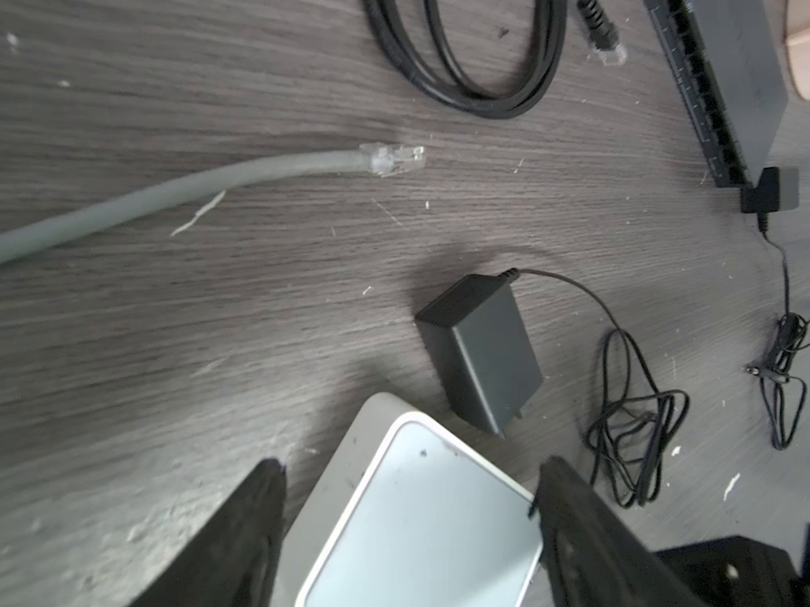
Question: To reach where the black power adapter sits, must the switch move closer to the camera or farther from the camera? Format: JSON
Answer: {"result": "closer"}

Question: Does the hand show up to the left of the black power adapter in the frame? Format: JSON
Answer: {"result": true}

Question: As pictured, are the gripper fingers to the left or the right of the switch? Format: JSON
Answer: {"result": "left"}

